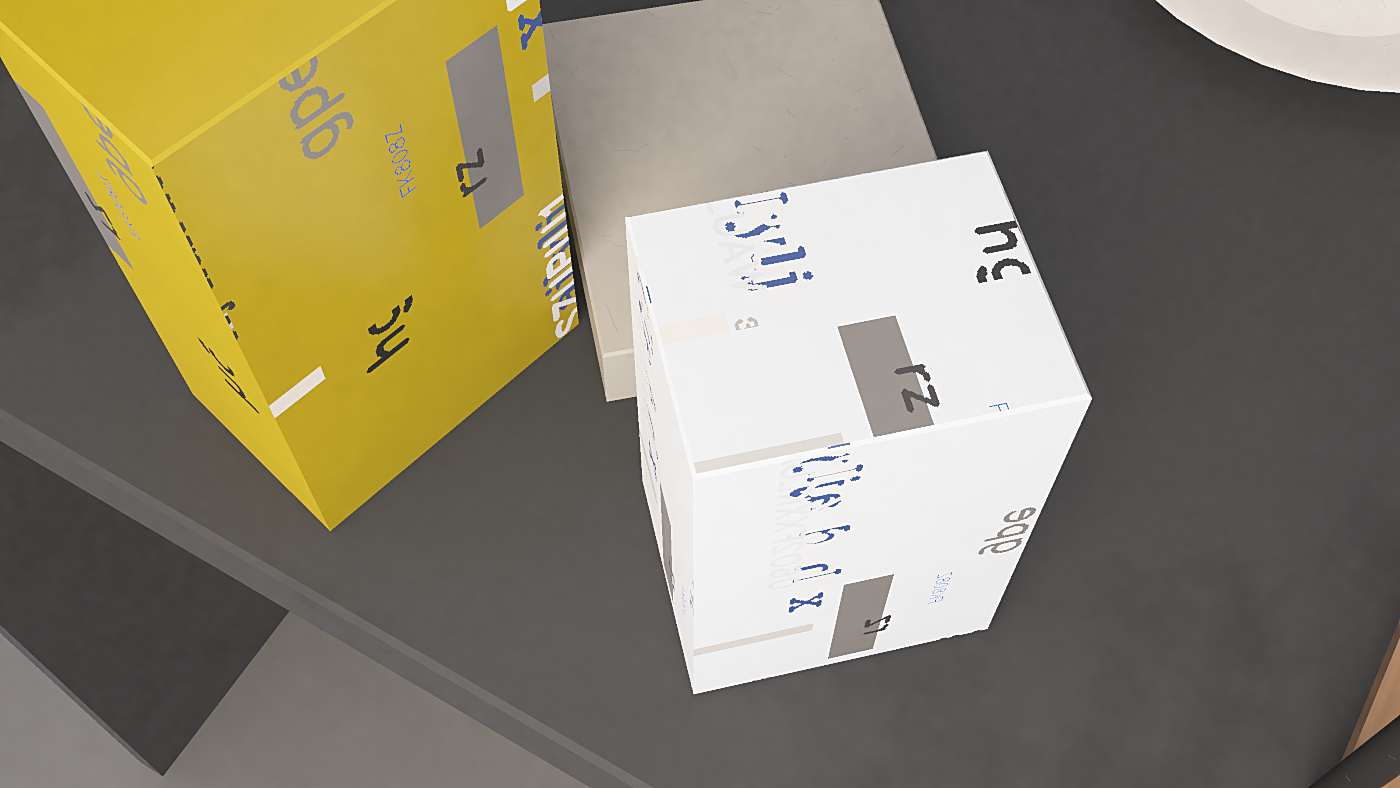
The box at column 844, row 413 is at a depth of 28.5 centimeters.
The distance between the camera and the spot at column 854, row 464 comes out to 28.9 centimeters.
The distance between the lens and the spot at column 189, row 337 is 36.5 centimeters.
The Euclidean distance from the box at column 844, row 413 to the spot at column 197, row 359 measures 18.0 centimeters.
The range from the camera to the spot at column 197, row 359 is 37.8 centimeters.
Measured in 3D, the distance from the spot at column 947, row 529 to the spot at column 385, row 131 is 14.7 centimeters.
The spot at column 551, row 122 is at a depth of 36.1 centimeters.
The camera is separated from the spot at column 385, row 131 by 31.5 centimeters.
